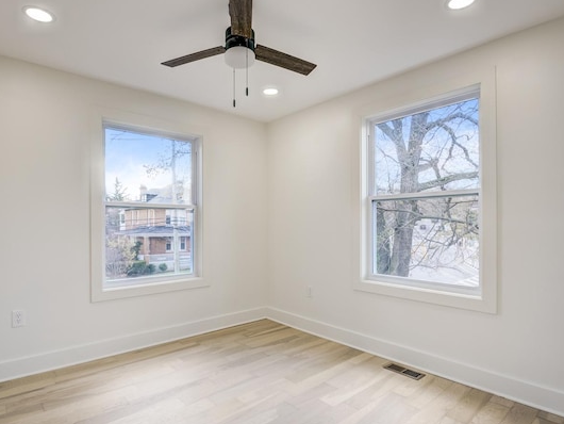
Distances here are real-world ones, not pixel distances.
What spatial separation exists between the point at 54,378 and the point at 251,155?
3.05 meters

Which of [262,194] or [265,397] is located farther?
[262,194]

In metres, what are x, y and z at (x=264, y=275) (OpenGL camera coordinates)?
(-0.24, -0.84, -4.40)

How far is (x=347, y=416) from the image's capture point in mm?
2147

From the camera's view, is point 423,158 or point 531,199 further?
point 423,158

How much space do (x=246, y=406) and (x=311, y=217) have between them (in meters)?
2.15

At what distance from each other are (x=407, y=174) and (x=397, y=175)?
0.32 feet

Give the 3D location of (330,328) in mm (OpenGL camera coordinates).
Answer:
(516, -1258, -3602)

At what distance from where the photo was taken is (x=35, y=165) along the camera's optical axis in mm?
2750

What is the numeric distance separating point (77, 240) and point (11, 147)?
892 mm

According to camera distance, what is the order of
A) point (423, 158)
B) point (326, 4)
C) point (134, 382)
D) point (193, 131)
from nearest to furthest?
point (326, 4), point (134, 382), point (423, 158), point (193, 131)

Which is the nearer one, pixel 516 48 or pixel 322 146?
pixel 516 48

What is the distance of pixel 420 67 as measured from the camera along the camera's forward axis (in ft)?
9.82

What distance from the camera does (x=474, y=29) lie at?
95.9 inches

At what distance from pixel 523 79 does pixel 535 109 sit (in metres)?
0.24

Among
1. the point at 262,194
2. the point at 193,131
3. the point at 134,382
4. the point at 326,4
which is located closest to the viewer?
the point at 326,4

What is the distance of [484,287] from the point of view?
8.37 ft

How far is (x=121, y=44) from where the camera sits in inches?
98.8

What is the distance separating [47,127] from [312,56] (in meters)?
2.30

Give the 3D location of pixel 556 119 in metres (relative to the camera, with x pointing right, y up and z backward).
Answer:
(1.79, 0.60, -2.32)

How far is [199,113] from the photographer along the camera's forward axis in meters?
3.82

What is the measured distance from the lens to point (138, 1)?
2.06 metres

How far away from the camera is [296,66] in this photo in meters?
2.26
